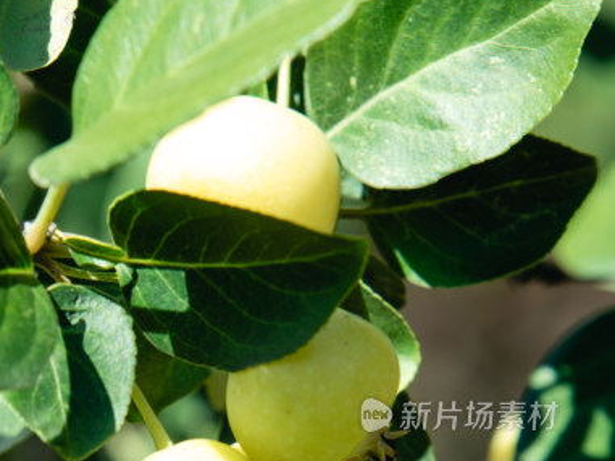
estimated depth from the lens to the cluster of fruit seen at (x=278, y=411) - 25.8 cm
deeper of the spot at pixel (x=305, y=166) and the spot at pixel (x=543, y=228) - the spot at pixel (x=543, y=228)
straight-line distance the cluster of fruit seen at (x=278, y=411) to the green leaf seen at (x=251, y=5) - 6.3 cm
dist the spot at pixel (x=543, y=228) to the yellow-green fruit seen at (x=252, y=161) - 6.9 cm
